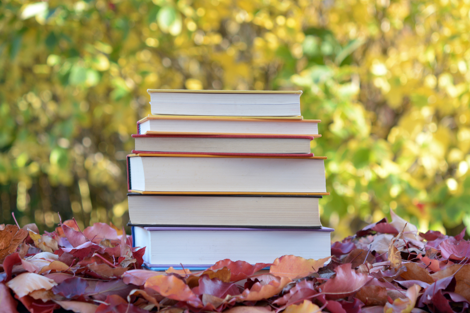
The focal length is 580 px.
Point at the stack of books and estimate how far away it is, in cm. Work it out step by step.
Location: (226, 180)
Edge pixels: (128, 175), (324, 184)
Span in the image = √((324 − 128)² + (184 − 175)²) = 196 px
Real span ≈ 21.5 cm
Depth = focal length × real span ÷ span in the image = 580 × 21.5 ÷ 196 = 63.6 cm
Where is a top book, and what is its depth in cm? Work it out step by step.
Location: (224, 103)
Edge pixels: (149, 102), (299, 105)
Span in the image = √((299 − 149)² + (105 − 102)²) = 150 px
Real span ≈ 17.0 cm
Depth = focal length × real span ÷ span in the image = 580 × 17.0 ÷ 150 = 65.7 cm
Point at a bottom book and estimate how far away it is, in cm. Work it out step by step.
Location: (227, 245)
Edge pixels: (136, 246), (330, 243)
Span in the image = √((330 − 136)² + (246 − 243)²) = 194 px
Real span ≈ 21.3 cm
Depth = focal length × real span ÷ span in the image = 580 × 21.3 ÷ 194 = 63.7 cm
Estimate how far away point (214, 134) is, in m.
0.63
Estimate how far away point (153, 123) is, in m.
0.65
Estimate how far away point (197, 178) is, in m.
0.63
